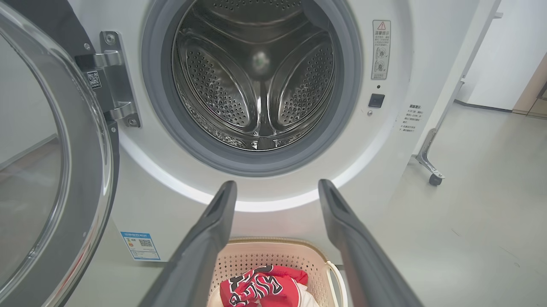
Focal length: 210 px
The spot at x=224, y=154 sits 15 inches from the camera.
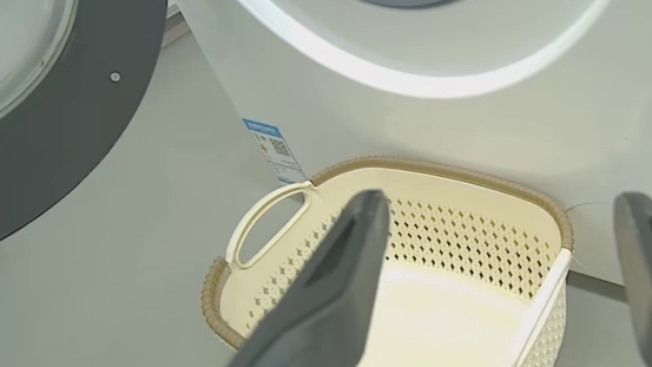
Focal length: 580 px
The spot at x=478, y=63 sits 17 inches from the camera.
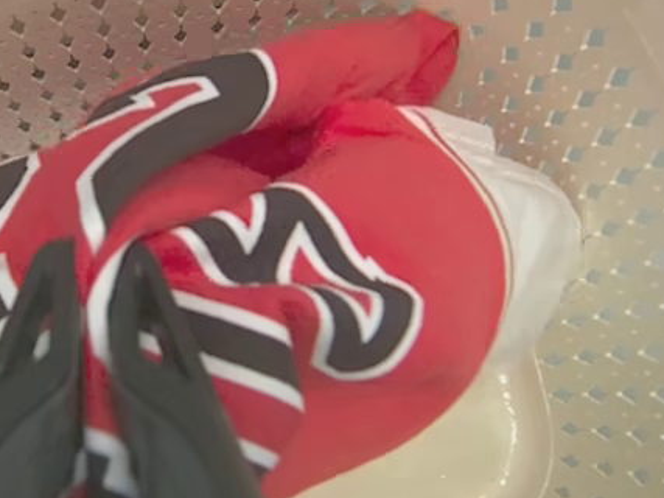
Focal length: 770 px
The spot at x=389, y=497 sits 10 inches from the camera.
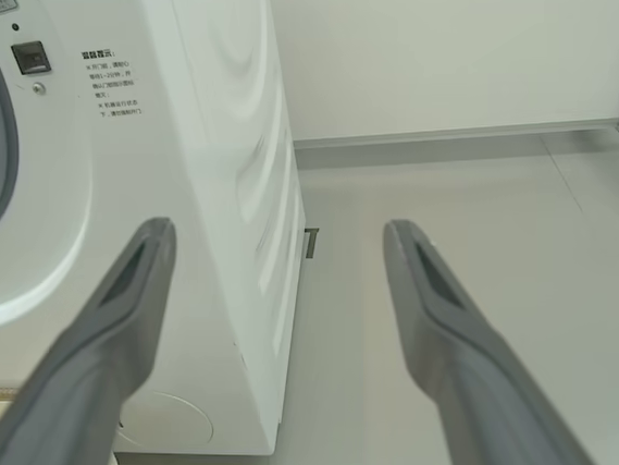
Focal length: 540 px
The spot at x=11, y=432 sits 2 inches from the camera.
